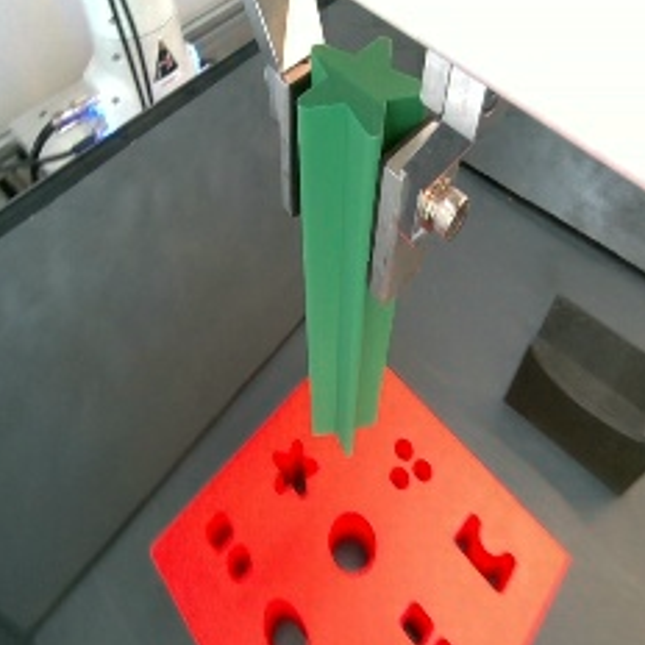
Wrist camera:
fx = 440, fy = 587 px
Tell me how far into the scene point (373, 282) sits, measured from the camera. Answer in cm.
14.4 centimetres
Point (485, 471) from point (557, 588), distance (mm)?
99 millimetres
